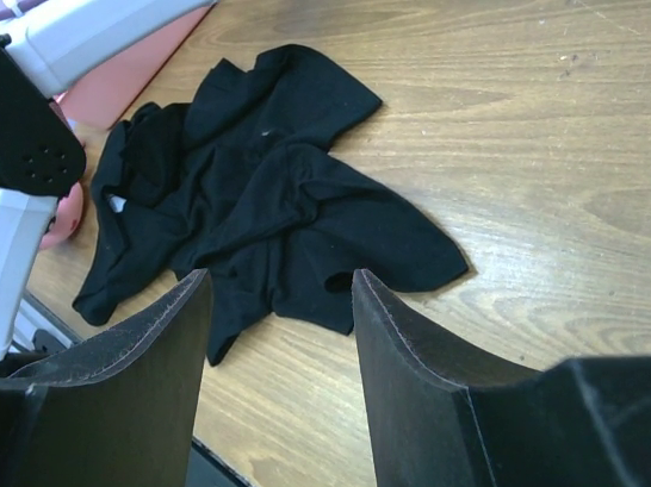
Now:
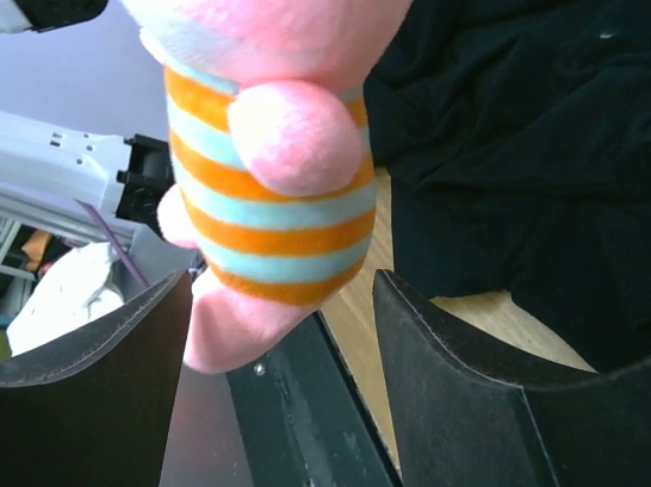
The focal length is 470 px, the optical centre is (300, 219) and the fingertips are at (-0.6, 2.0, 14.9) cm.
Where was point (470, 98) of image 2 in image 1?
[202, 195]
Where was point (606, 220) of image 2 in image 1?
[303, 239]
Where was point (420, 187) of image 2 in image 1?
[193, 266]
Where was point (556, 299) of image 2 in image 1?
[298, 300]
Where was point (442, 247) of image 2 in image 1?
[222, 301]
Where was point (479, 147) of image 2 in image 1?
[220, 224]
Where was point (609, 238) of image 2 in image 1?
[307, 247]
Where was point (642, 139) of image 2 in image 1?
[299, 184]
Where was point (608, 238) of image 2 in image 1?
[307, 248]
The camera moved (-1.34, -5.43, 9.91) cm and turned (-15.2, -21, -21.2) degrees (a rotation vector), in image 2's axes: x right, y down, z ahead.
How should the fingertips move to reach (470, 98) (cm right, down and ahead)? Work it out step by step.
In image 1: (202, 195)
Lens distortion: small
Corrected for the turn = (202, 195) rotated by (15.2, 21, 21.2) degrees = (413, 64)
Disparity in x = 413 - 470 = -57 px
Pixels from centre = 413 - 300 = 113 px
Depth = (focal length * move right - pixels from centre * move ahead) / disparity = (470 * (-1.34) - 113 * 9.91) / (-57) = (-629.8 - 1119.83) / (-57) = -1749.63 / (-57) = 30.7 cm
Right of the camera = (x - centre x) * depth / focal length = (470 - 300) * 30.7 / 470 = 11.1 cm
Down from the camera = (y - centre y) * depth / focal length = (98 - 219) * 30.7 / 470 = -7.9 cm
From the fingertips = (right, down, depth) - fingertips = (11.1, -7.9, 30.7) - (-0.6, 2.0, 14.9) = (11.7, -9.9, 15.8) cm
Is that point where the fingertips would close? no
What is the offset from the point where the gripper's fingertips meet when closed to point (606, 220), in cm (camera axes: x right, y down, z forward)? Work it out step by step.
In image 1: (303, 239)
Lens distortion: small
Corrected for the turn = (303, 239) rotated by (15.2, 21, 21.2) degrees = (499, 145)
Disparity in x = 499 - 606 = -107 px
Pixels from centre = 499 - 300 = 199 px
Depth = (focal length * move right - pixels from centre * move ahead) / disparity = (470 * (-1.34) - 199 * 9.91) / (-107) = (-629.8 - 1972.09) / (-107) = -2601.89 / (-107) = 24.3 cm
Right of the camera ≈ 16.1 cm
Down from the camera ≈ 0.1 cm
From the fingertips = (right, down, depth) - fingertips = (16.1, 0.1, 24.3) - (-0.6, 2.0, 14.9) = (16.7, -1.9, 9.4) cm
Is that point where the fingertips would close? no
